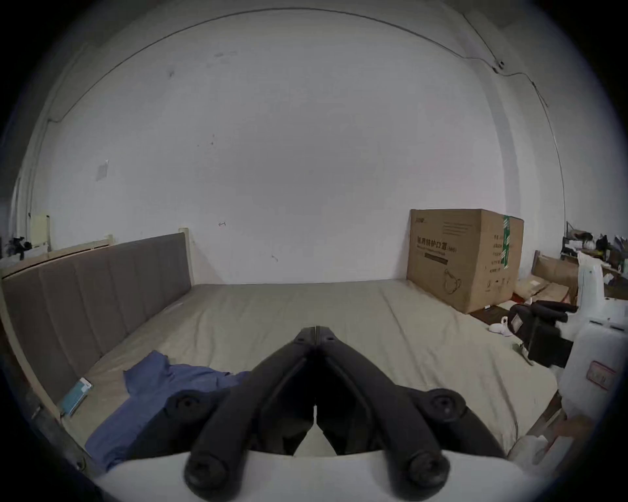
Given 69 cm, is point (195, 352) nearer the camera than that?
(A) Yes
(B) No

(A) Yes

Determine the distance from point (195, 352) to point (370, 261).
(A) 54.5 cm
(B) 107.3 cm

(B) 107.3 cm

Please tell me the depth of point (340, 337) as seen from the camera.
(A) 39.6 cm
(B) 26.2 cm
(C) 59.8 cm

(C) 59.8 cm

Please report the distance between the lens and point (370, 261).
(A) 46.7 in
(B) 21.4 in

(A) 46.7 in

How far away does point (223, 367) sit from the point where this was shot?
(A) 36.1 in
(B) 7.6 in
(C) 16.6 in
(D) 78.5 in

(C) 16.6 in

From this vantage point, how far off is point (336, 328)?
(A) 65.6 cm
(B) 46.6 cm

(A) 65.6 cm

